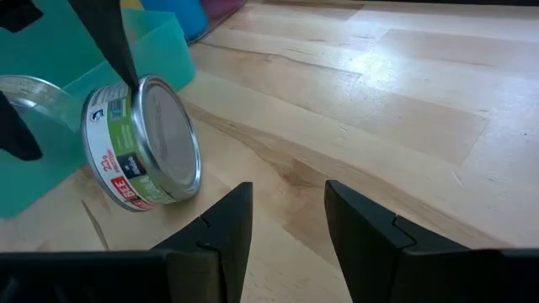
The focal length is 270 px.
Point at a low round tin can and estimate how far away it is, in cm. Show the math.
Position in the image: (143, 152)
Opposite edges: (123, 84), (158, 203)
Span in the image = sqrt((158 - 123)^2 + (203 - 84)^2) = 124 px
True span: about 7.1 cm
Depth = focal length * true span / span in the image = 270 * 7.1 / 124 = 15.5 cm
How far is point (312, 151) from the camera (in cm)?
19.2
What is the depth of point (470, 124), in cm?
16.9
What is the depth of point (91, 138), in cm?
14.2
